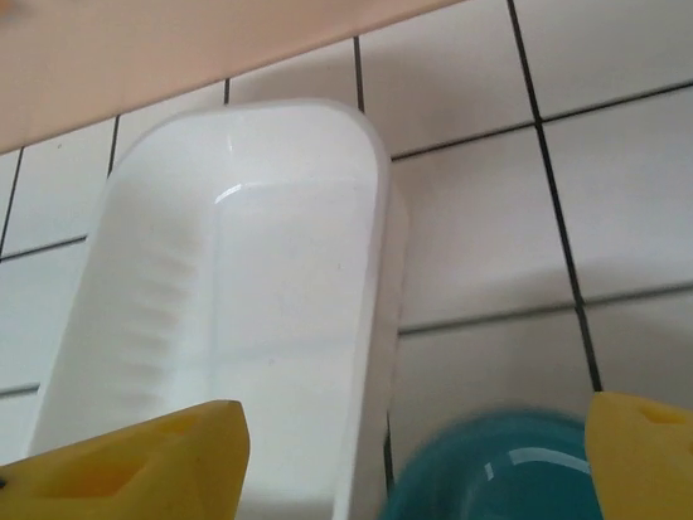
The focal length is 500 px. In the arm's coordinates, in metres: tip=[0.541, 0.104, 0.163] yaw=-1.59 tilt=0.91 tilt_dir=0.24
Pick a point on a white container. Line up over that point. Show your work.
White container: pixel (240, 310)
Where the gripper would land: (508, 437)
Error right in the picture ≈ -0.147 m
Error up in the picture ≈ 0.070 m
Picture right, in the arm's axes = (cos(yaw), sin(yaw)) = (cos(-1.59), sin(-1.59)) = (-0.019, -1.000)
Picture up, in the arm's axes = (-sin(yaw), cos(yaw)) = (1.000, -0.019)
Move = error right × picture right + error up × picture up = -0.147 × (-0.019, -1.000) + 0.070 × (1.000, -0.019) = (0.073, 0.146) m
New position = tip + move = (0.541, 0.104) + (0.073, 0.146) = (0.614, 0.250) m
Distance to move = √(0.073² + 0.146²) = 0.163 m
Lined up already (within 0.02 m)? 0.163 ≥ 0.02, so no
